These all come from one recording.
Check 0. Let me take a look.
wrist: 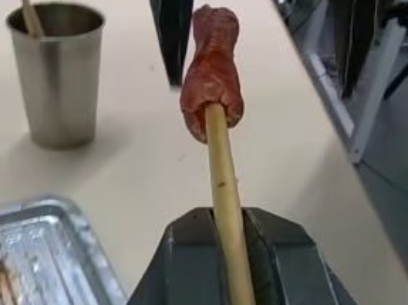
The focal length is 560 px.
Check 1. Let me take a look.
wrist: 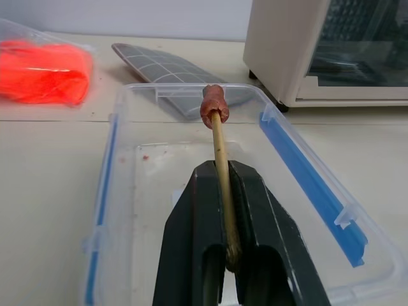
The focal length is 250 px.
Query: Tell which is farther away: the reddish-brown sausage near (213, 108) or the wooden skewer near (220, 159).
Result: reddish-brown sausage
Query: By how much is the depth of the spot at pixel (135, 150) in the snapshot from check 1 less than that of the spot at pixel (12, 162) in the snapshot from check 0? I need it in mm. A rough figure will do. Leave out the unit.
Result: 113
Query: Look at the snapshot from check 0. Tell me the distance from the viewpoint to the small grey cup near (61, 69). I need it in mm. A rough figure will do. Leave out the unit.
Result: 356
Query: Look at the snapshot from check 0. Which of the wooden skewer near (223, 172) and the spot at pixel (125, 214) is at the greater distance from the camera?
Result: spot at pixel (125, 214)
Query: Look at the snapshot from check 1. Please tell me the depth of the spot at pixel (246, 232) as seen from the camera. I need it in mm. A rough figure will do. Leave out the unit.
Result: 62
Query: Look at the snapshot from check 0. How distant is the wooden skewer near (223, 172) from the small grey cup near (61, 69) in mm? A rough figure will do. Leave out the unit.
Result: 275
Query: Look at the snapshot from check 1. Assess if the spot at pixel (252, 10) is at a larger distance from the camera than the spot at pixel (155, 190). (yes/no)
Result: yes
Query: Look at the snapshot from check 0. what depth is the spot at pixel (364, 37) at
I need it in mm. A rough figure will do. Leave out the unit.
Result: 184
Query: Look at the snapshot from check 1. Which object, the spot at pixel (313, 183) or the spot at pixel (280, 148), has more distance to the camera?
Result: spot at pixel (280, 148)
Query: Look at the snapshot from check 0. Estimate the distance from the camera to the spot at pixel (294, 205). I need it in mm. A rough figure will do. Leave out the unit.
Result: 361
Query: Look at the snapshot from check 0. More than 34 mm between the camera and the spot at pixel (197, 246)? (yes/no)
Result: yes
